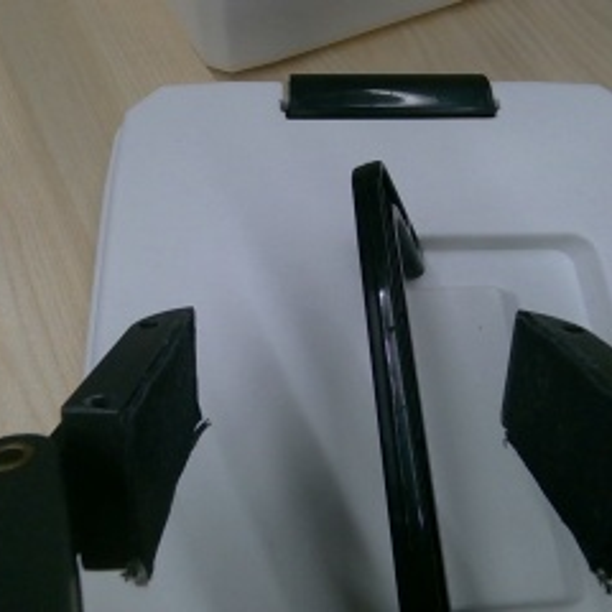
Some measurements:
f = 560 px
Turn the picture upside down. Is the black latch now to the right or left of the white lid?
left
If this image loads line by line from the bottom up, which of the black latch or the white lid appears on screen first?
the white lid
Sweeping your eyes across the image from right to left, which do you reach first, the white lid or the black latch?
the black latch
